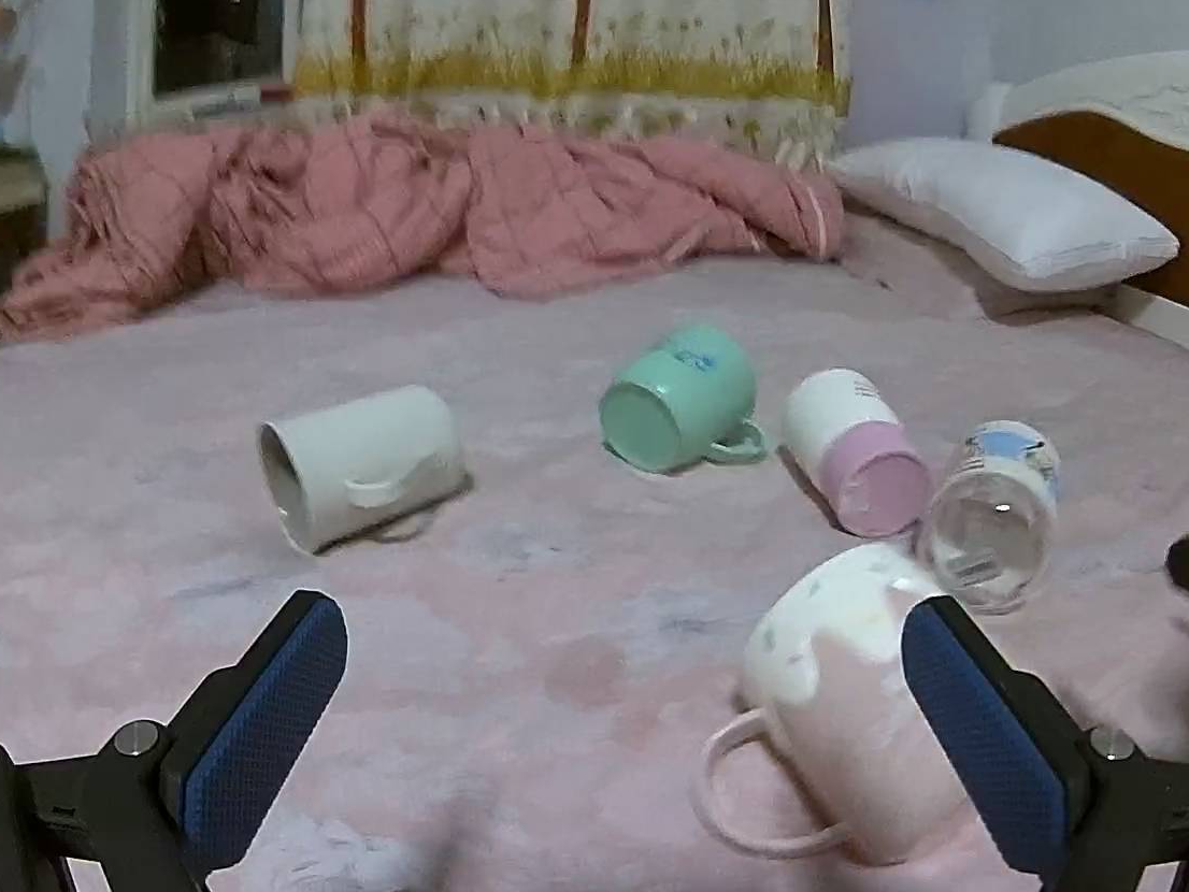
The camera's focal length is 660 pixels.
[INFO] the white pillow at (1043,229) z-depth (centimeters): 78.7
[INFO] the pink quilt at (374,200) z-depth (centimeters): 96.6
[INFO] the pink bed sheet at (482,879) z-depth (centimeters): 16.5
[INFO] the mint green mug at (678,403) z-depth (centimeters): 43.9
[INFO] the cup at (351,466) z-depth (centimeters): 33.5
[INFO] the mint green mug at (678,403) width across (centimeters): 11.4
